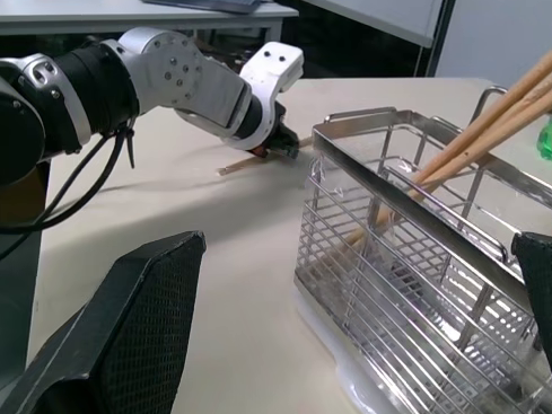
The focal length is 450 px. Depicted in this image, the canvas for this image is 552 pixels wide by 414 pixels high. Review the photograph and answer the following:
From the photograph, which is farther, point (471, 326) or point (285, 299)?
point (285, 299)

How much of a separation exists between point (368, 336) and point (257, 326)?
0.296 ft

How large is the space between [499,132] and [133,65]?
0.239 metres

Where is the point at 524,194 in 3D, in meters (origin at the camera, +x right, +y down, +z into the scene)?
(0.134, -0.007, 0.234)

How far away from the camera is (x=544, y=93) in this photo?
223 millimetres

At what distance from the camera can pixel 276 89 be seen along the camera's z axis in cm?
44.8

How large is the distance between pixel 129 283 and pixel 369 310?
203 millimetres

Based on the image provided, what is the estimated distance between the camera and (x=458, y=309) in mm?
189

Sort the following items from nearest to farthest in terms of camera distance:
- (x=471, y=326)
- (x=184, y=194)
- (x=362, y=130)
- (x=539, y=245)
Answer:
(x=539, y=245), (x=471, y=326), (x=362, y=130), (x=184, y=194)

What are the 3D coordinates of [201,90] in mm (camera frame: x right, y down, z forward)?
(-60, -95, 370)

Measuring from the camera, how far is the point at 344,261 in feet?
0.862

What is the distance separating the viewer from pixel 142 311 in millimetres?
68

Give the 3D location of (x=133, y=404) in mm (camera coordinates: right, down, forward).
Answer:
(-21, 29, 64)

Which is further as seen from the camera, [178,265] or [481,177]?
[481,177]

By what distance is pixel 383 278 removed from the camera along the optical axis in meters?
0.235

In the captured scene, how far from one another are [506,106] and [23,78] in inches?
10.93

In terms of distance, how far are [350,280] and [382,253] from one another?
35mm

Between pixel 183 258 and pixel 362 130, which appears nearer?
pixel 183 258

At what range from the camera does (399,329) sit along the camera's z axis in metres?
0.234

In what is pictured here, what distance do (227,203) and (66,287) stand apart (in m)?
0.164

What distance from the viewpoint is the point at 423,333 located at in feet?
0.720

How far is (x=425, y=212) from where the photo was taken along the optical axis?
19.3 cm

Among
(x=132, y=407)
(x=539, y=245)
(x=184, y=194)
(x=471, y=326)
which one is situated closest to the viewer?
(x=132, y=407)
